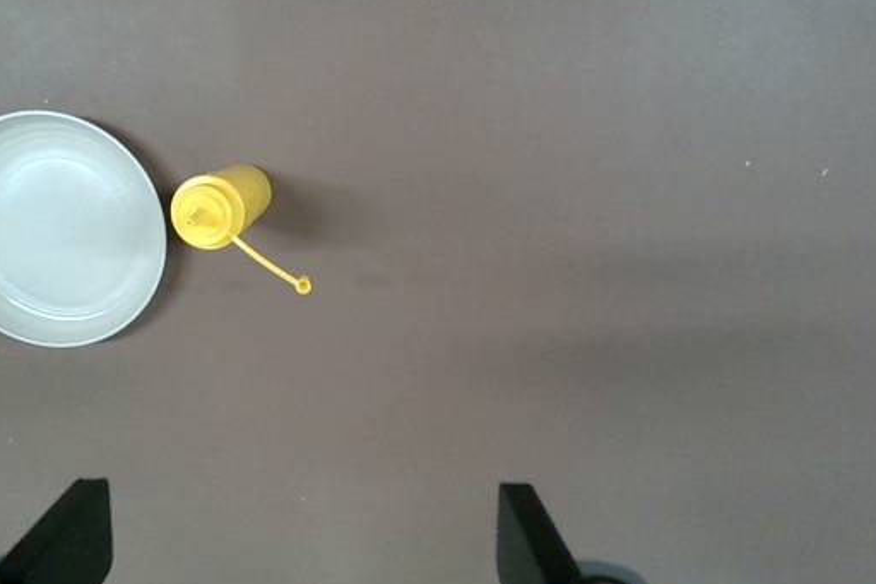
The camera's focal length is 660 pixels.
| tool tip to the yellow squeeze bottle at pixel (x=214, y=206) along axis | 25.6cm |
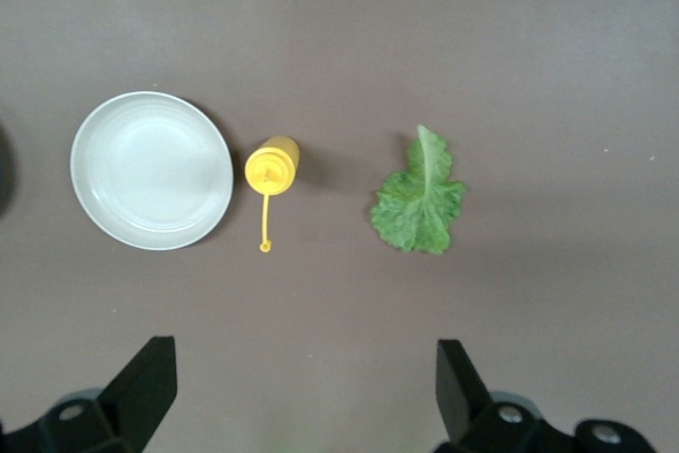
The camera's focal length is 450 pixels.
| tool tip to the yellow squeeze bottle at pixel (x=272, y=167) along axis | 26.5cm |
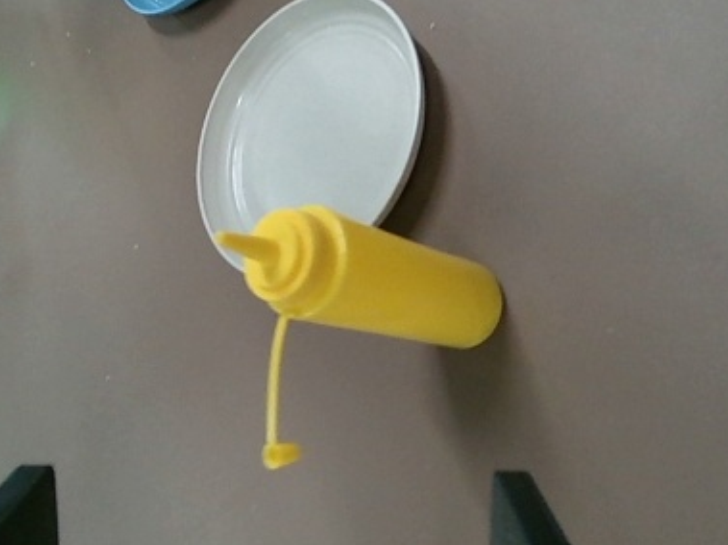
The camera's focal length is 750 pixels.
| tool tip to the yellow squeeze bottle at pixel (x=327, y=269) along axis | 13.3cm |
